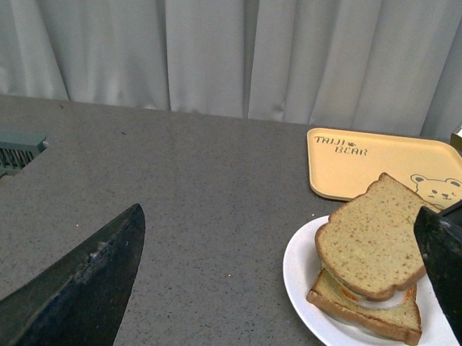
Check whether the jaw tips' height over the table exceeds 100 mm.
Yes
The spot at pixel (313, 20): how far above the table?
Its height is 228 mm.
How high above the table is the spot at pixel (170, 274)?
It's 0 mm up.
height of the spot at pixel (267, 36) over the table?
Its height is 192 mm.
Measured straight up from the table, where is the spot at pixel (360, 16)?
It's 244 mm up.
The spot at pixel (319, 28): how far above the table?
It's 214 mm up.
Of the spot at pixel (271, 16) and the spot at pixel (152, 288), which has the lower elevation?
The spot at pixel (152, 288) is lower.
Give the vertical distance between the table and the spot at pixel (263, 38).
Its height is 187 mm.
